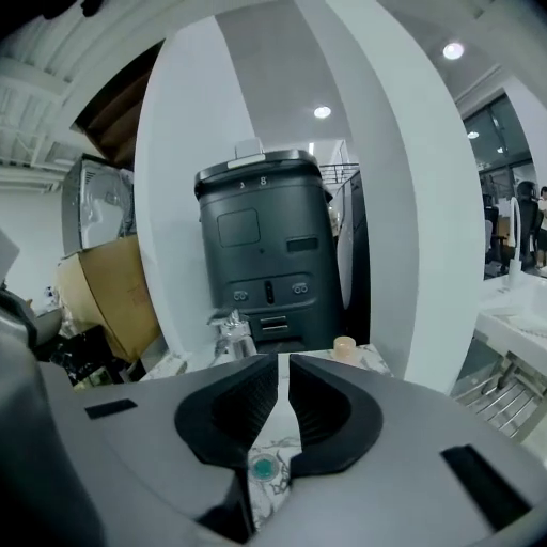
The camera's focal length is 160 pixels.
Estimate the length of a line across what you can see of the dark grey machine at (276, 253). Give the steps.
Real size ≈ 51.1 cm
Edges: (207, 264), (334, 244)
Size in the image = √((334 − 207)² + (264 − 244)²) = 129 px
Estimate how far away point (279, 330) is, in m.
0.628
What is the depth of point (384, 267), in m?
0.393
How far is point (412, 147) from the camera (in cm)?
20.4
